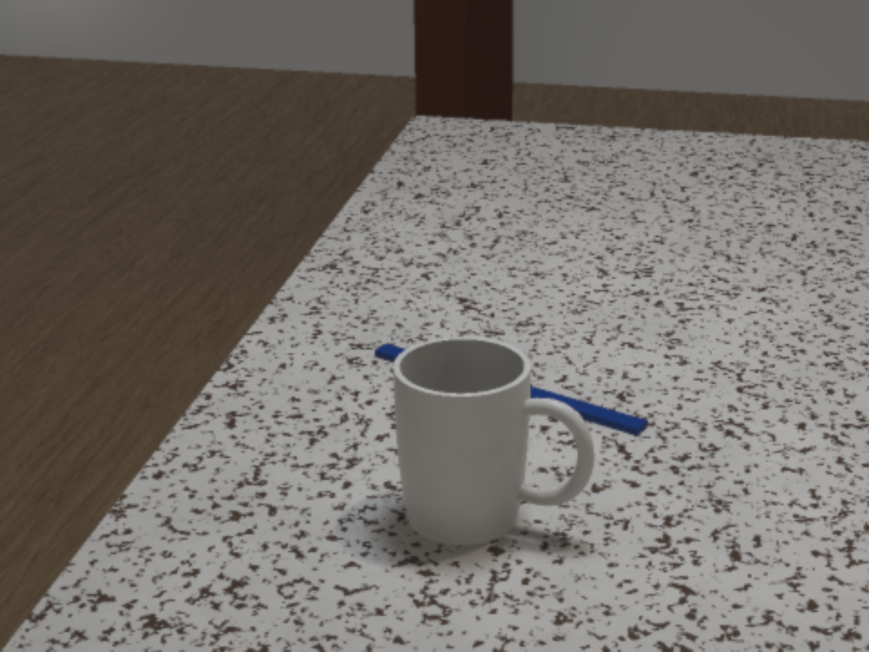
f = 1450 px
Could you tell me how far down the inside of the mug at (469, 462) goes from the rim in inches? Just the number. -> 3.8
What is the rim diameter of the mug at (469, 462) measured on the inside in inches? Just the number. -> 2.8
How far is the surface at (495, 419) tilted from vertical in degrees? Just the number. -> 1
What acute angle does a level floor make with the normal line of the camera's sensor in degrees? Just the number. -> 24
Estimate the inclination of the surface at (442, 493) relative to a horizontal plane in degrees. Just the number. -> 85
